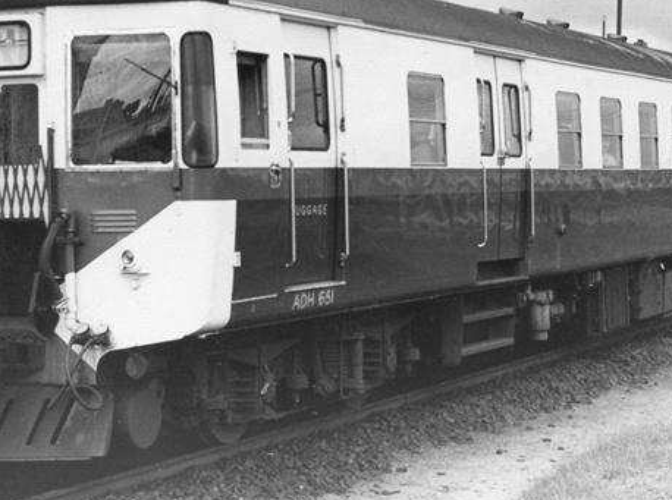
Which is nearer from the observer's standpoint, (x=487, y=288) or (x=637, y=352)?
(x=487, y=288)

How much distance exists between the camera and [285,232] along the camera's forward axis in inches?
350

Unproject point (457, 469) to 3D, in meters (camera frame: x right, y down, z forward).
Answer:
(0.95, 1.73, 10.30)

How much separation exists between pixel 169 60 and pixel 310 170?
1.56 metres

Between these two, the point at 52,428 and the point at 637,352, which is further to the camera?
the point at 637,352

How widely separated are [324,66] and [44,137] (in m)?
2.23

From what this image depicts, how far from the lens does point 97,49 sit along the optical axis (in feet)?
26.8

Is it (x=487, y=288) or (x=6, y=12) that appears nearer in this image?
(x=6, y=12)

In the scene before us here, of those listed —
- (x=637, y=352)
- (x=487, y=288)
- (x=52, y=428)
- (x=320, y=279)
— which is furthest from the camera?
(x=637, y=352)

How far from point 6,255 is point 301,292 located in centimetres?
208

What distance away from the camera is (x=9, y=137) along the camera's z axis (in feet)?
27.5

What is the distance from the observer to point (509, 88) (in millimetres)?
12433

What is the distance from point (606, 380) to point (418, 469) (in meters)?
4.59

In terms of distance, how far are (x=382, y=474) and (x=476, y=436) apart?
1.68m

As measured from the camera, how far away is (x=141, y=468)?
341 inches

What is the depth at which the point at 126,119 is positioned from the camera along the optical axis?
8.15m

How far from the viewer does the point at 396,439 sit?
35.1 ft

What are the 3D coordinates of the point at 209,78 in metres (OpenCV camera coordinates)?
(-0.79, -1.07, 8.03)

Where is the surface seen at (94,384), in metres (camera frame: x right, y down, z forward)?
(-1.49, 0.83, 7.99)

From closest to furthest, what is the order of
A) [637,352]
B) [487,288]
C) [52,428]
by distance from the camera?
[52,428] < [487,288] < [637,352]

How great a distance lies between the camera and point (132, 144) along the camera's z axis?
812cm

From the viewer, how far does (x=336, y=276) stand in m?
9.55

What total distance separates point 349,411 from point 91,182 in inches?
141
